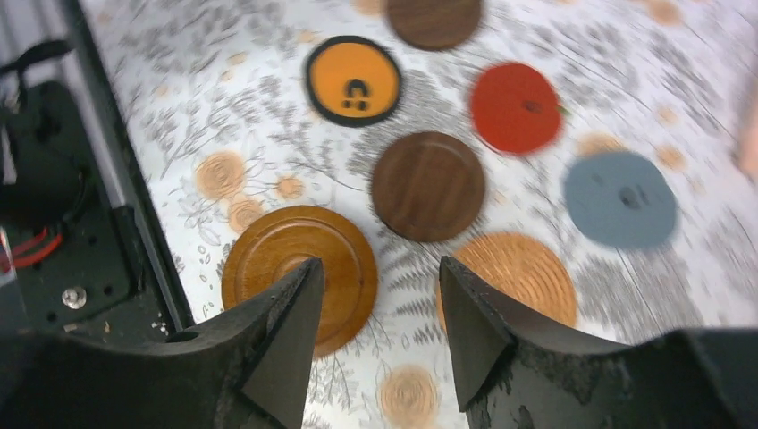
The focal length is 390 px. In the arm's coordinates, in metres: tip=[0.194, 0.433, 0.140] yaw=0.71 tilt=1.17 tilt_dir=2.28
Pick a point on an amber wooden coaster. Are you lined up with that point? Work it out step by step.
Amber wooden coaster: pixel (348, 277)
Where the gripper would land if lowered vertically: (384, 297)
Error right in the picture ≈ -0.025 m
Error up in the picture ≈ 0.014 m
Picture right, in the arm's axes = (cos(yaw), sin(yaw)) = (cos(0.71), sin(0.71)) = (0.758, 0.652)
Picture up, in the arm's axes = (-sin(yaw), cos(yaw)) = (-0.652, 0.758)
Move = error right × picture right + error up × picture up = -0.025 × (0.758, 0.652) + 0.014 × (-0.652, 0.758) = (-0.028, -0.006) m
Goal = tip + move = (0.194, 0.433) + (-0.028, -0.006) = (0.166, 0.427) m
Distance to move = √((-0.028)² + (-0.006)²) = 0.029 m
Lined up (within 0.02 m)? 0.029 ≥ 0.02, so no
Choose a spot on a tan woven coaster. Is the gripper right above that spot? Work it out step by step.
Tan woven coaster: pixel (519, 273)
Where the gripper would land if lowered vertically: (384, 297)
Error right in the picture ≈ 0.097 m
Error up in the picture ≈ 0.017 m
Picture right, in the arm's axes = (cos(yaw), sin(yaw)) = (cos(0.71), sin(0.71)) = (0.758, 0.652)
Picture up, in the arm's axes = (-sin(yaw), cos(yaw)) = (-0.652, 0.758)
Move = error right × picture right + error up × picture up = 0.097 × (0.758, 0.652) + 0.017 × (-0.652, 0.758) = (0.062, 0.076) m
Goal = tip + move = (0.194, 0.433) + (0.062, 0.076) = (0.256, 0.509) m
Distance to move = √(0.062² + 0.076²) = 0.098 m
Lined up (within 0.02 m)? 0.098 ≥ 0.02, so no
